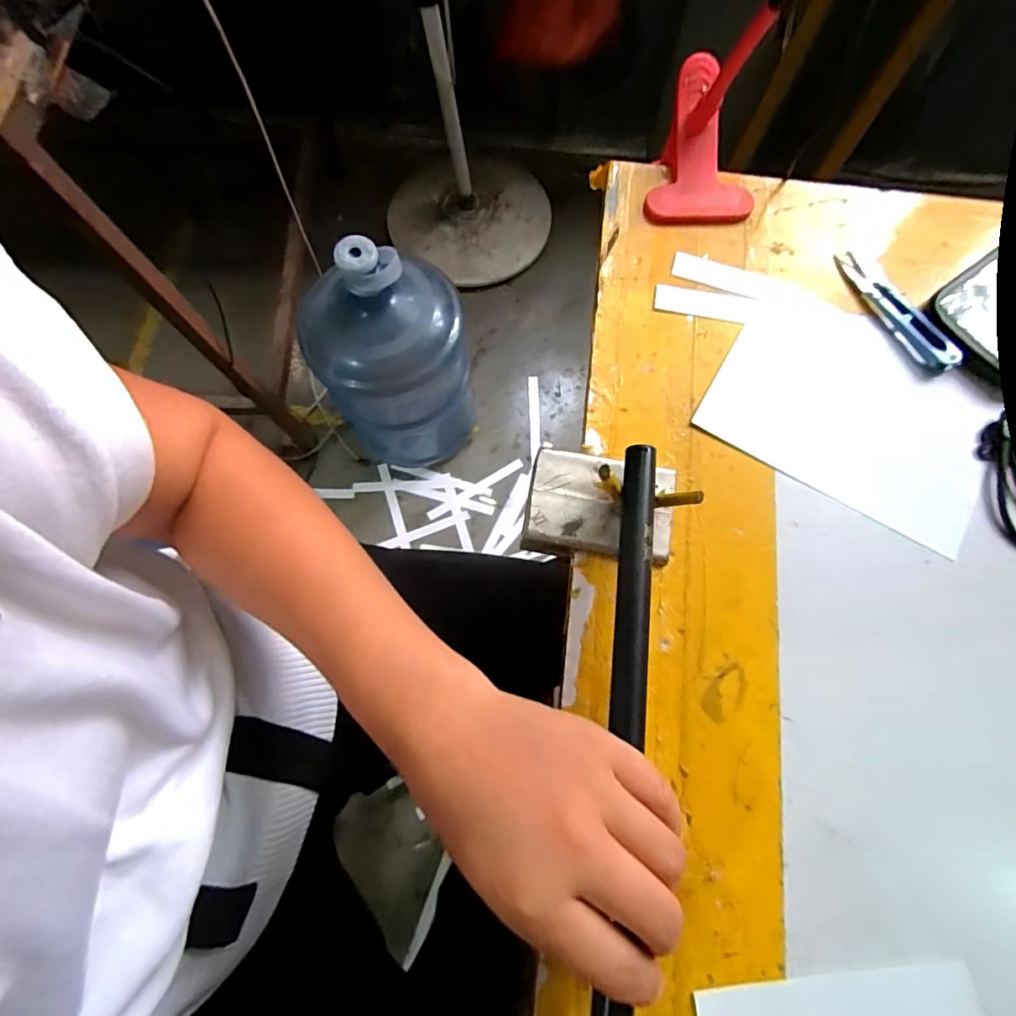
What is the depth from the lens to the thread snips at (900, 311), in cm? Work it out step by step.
Opposite edges: (837, 255), (951, 369)
Real span across the view ≈ 10.7 cm
Span in pixels = √((951 − 837)² + (369 − 255)²) = 161 px
Focal length ≈ 500 px
Distance = focal length × real span / span in pixels = 500 × 10.7 / 161 = 33.2 cm
